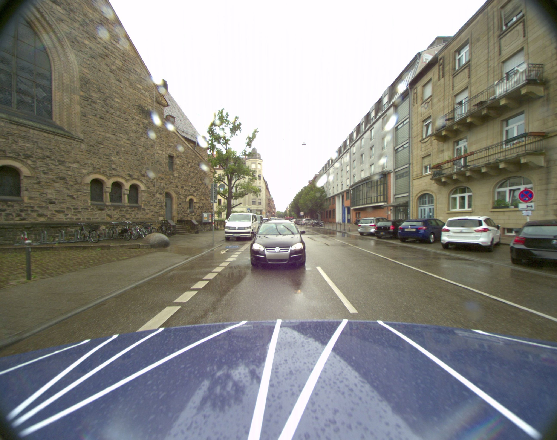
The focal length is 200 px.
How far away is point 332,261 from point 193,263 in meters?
5.32

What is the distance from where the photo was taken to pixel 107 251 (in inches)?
340

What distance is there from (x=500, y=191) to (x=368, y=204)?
1707cm

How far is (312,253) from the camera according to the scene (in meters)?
9.11

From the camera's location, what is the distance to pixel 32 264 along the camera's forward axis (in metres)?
6.37

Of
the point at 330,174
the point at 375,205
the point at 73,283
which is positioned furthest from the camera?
the point at 330,174

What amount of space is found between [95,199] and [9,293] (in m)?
10.2

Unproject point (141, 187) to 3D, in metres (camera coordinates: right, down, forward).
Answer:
(-10.05, -2.51, 14.18)

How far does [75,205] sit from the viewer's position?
1104 cm

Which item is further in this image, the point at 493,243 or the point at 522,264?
the point at 493,243

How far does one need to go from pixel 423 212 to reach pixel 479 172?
7211 mm

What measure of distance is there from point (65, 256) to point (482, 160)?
23.6 metres

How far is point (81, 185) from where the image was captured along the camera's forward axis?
37.0 ft

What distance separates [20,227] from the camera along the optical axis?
924 centimetres

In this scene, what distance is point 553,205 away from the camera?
389 inches

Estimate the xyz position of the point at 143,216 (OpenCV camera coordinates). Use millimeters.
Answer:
(-9991, -451, 14376)

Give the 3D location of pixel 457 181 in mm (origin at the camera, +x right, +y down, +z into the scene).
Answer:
(13799, -3152, 15169)

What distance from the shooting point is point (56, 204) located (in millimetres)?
10348

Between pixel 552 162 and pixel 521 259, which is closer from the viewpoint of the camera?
pixel 521 259

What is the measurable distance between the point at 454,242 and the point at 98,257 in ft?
50.6

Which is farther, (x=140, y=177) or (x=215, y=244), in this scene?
(x=140, y=177)

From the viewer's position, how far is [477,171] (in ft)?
42.8

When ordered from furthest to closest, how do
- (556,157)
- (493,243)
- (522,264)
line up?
(556,157)
(493,243)
(522,264)
